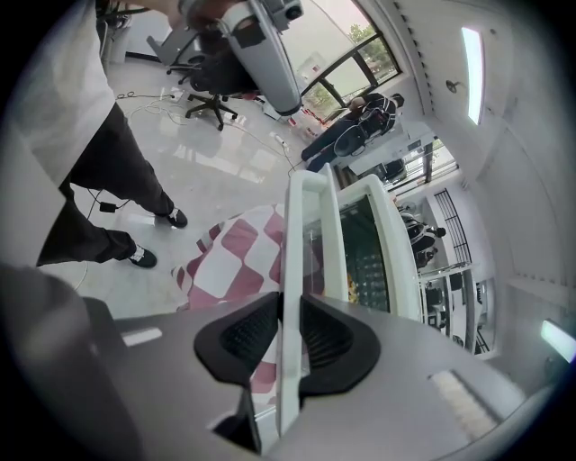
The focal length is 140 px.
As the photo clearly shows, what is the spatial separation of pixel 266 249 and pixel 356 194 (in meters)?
0.235

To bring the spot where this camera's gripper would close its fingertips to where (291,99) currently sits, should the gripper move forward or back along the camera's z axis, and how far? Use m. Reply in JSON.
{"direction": "back", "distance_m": 0.023}

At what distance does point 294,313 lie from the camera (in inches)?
3.79

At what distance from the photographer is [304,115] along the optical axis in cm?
211.5

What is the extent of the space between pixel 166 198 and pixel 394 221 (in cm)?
94.7

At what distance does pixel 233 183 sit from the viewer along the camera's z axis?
1133 millimetres

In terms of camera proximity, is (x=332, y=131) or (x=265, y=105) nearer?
(x=332, y=131)

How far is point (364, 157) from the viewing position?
2.916 metres

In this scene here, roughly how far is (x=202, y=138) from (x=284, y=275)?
1.556m

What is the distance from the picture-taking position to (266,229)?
0.348m

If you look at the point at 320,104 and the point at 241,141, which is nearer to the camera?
the point at 241,141

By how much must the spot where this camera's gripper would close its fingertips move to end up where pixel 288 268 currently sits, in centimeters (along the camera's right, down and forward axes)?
(0.5, -1.5, 0.1)

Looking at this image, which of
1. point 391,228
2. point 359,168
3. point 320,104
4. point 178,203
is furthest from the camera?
point 359,168

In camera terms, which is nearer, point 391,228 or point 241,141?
point 391,228

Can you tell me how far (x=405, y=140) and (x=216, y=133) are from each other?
4.023m

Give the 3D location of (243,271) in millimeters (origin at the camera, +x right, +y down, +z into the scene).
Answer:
(-103, 105, 271)

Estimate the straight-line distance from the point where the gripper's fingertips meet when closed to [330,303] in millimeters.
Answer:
42

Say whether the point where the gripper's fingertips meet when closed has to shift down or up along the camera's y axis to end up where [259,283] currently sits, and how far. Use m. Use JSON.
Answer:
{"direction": "down", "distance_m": 0.083}

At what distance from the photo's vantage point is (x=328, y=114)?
8.122 ft

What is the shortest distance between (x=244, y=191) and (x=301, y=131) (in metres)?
2.074

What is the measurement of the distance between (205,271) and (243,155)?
1.432 meters

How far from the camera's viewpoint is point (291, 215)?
0.122m

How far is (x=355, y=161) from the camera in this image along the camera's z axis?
119.25 inches

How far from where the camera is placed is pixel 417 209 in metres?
3.887

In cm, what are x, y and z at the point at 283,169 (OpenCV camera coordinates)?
(-9.7, -70.1, 171.5)

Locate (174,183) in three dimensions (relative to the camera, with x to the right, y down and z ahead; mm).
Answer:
(-853, -287, 781)

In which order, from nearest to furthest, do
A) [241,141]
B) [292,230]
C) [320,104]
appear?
[292,230], [241,141], [320,104]
